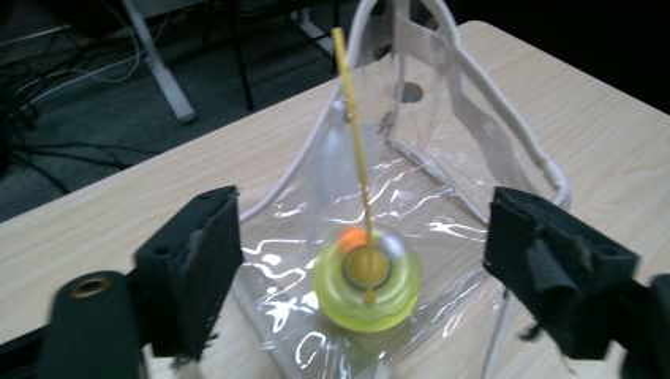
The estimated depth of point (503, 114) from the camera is 17.8 centimeters.
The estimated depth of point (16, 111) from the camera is 125.5 centimeters.
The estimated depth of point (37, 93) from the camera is 152.8 centimeters.
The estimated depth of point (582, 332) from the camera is 6.8 centimeters.
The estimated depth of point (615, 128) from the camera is 44.4 centimeters.
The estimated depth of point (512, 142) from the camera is 20.8 centimeters.
